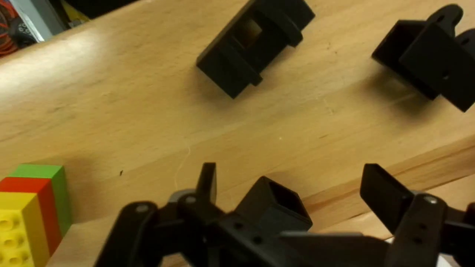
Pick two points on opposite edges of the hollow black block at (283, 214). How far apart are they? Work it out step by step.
Actual size ≈ 6.1 cm
Endpoints: (247, 193), (308, 229)
Size in pixels = √((308 - 247)² + (229 - 193)²) = 71 px
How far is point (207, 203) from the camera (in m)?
0.113
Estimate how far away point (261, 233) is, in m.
0.088
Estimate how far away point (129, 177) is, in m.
0.238
